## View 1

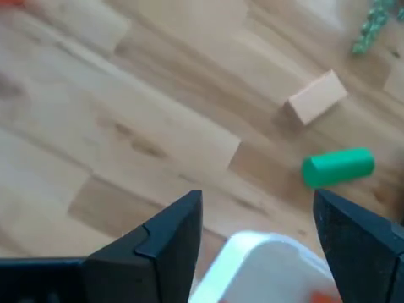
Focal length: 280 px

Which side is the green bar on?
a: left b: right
b
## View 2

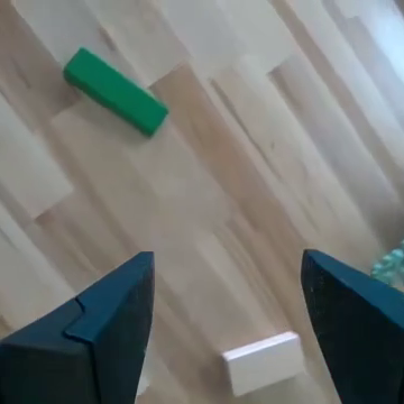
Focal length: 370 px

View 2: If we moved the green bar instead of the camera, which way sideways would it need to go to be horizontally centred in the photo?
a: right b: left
a
